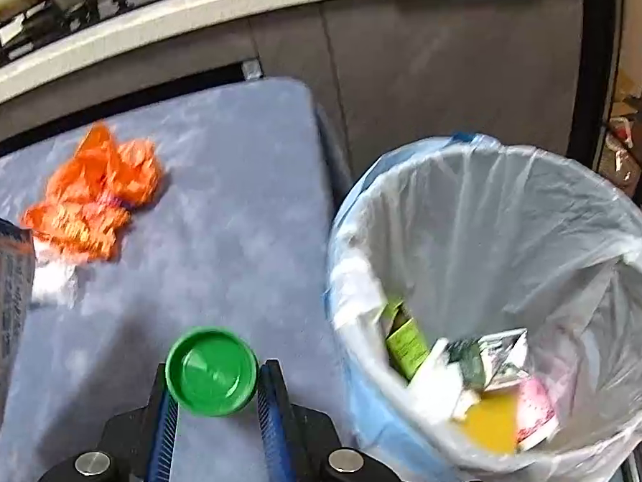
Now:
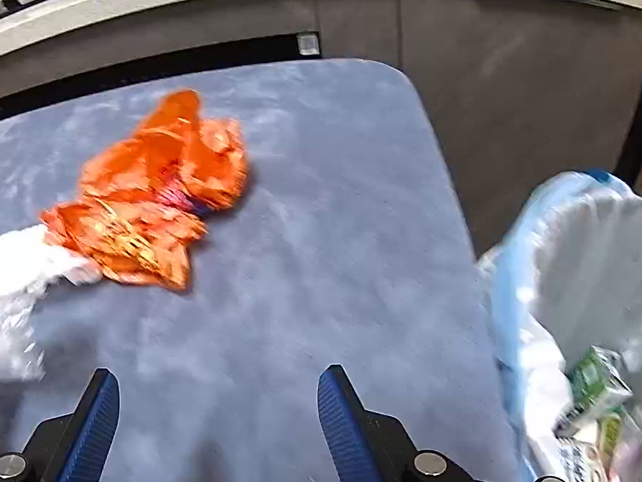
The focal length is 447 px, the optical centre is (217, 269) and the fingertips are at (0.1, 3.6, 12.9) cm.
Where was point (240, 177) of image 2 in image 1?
[152, 180]
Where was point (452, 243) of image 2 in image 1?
[304, 204]
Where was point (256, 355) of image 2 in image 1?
[154, 294]
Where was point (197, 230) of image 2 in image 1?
[121, 218]
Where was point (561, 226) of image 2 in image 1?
[405, 180]
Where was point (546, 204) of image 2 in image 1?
[392, 163]
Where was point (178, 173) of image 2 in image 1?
[106, 181]
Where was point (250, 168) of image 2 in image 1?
[165, 174]
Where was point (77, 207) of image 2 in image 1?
[39, 209]
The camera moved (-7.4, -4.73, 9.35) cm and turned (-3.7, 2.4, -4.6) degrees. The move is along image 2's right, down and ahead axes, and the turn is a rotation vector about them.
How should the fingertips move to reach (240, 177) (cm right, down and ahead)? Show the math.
Same point in image 1: (152, 180)
Lens distortion: small
With the camera's turn undone = (152, 180) rotated by (3.7, -2.4, 4.6) degrees = (140, 143)
Shift in x = 140 - 240 = -100 px
Pixels from centre = 140 - 217 = -77 px
Depth = (focal length * move right - pixels from centre * move ahead) / shift = (447 * (-7.4) - (-77) * 9.35) / (-100) = (-3307.8 - (-719.95)) / (-100) = -2587.85 / (-100) = 25.9 cm
Right of the camera = (x - centre x) * depth / focal length = (240 - 217) * 25.9 / 447 = 1.3 cm
Down from the camera = (y - centre y) * depth / focal length = (177 - 269) * 25.9 / 447 = -5.3 cm
Offset = (right, down, depth) - fingertips = (1.3, -5.3, 25.9) - (0.1, 3.6, 12.9) = (1.2, -8.9, 13.0) cm
If I closed now, would that point be between the fingertips? no
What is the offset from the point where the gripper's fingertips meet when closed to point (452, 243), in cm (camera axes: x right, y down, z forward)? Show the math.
Same point in image 1: (304, 204)
Lens distortion: too large to triangulate
Estimated depth ~ 22.0 cm
Right of the camera ~ 12.9 cm
Down from the camera ~ -1.5 cm
Offset = (right, down, depth) - fingertips = (12.9, -1.5, 22.0) - (0.1, 3.6, 12.9) = (12.8, -5.1, 9.1) cm
If I closed now, would that point be between the fingertips? no
